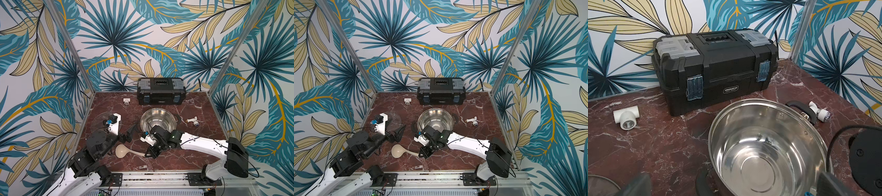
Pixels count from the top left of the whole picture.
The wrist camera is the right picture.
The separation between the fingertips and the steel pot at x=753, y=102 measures 382 mm.
